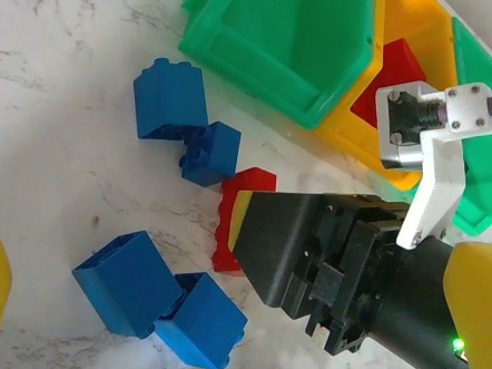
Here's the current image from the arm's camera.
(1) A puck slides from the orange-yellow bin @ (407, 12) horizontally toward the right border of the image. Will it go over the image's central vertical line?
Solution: no
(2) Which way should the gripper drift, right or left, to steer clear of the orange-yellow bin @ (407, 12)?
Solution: left
